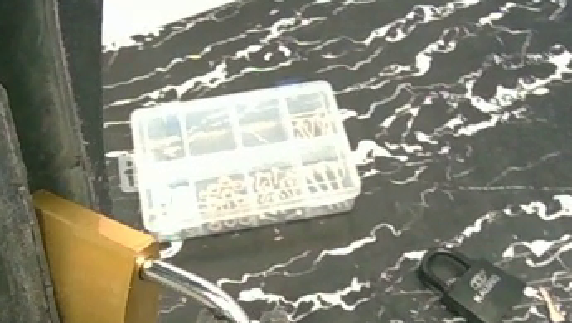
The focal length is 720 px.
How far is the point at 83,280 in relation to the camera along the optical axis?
5.67 inches

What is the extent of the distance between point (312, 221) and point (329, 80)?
0.18m

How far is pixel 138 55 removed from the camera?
31.80 inches

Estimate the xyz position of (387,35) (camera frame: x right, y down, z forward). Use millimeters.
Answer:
(112, -139, 827)

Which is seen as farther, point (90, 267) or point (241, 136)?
point (241, 136)

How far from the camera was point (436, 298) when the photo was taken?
0.64 metres

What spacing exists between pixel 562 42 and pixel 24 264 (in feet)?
2.58

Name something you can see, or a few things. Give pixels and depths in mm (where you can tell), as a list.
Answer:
- black padlock (475,289): 620 mm
- silver shackle (196,289)
- loose key (556,322): 629 mm

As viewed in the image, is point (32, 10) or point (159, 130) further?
point (159, 130)

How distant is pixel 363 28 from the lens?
2.729ft

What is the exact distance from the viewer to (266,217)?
671 millimetres

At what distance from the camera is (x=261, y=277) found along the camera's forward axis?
25.62 inches

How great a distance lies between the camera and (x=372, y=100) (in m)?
0.77

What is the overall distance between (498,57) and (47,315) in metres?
0.74

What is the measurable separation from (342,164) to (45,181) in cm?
54.0

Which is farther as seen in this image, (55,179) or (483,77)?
(483,77)

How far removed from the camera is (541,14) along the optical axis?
2.788 ft

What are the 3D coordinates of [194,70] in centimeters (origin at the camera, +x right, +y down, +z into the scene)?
(-10.1, -9.8, 79.5)
